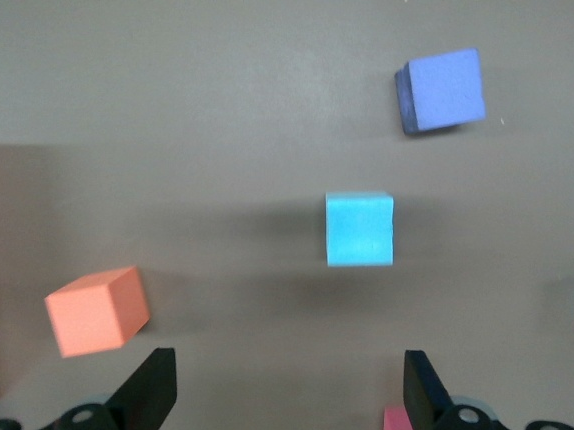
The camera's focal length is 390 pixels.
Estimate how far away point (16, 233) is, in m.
0.413
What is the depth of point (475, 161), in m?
0.397
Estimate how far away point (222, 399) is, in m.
0.442
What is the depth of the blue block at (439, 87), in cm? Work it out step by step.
Real size ≈ 5.9 cm
Edges: (434, 56), (447, 126)
Size in pixels = √((447 - 434)² + (126 - 56)²) = 71 px
Distance from the camera = focal length × real size / size in pixels = 390 × 5.9 / 71 = 32.4 cm
